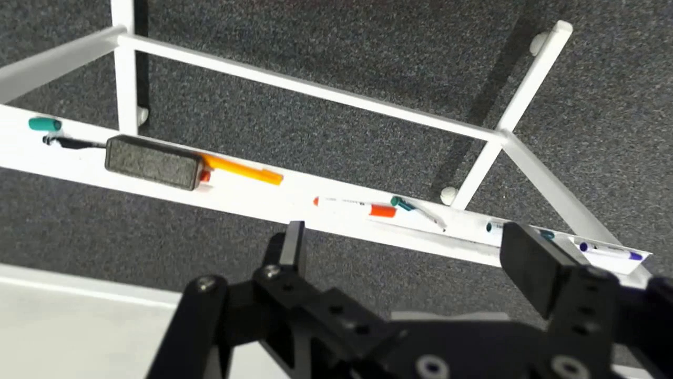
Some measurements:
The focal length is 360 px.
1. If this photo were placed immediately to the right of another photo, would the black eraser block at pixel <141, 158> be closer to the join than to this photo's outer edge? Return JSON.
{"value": "yes"}
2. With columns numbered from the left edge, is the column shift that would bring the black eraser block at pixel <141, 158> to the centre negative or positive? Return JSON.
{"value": "positive"}
